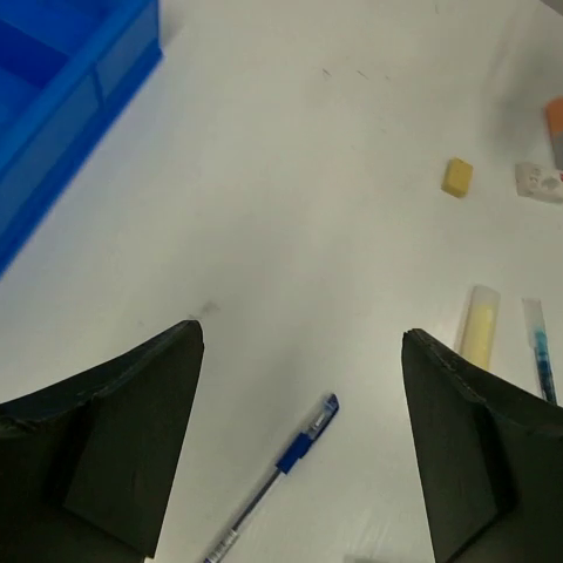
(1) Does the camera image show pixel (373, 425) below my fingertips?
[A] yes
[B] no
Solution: A
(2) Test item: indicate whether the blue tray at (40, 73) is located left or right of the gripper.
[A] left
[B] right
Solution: A
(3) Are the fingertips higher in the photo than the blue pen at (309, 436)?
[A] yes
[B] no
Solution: A
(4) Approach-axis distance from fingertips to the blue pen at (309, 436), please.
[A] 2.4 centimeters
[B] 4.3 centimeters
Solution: B
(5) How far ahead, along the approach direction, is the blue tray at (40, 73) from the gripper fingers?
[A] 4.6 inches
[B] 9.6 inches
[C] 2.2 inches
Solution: B
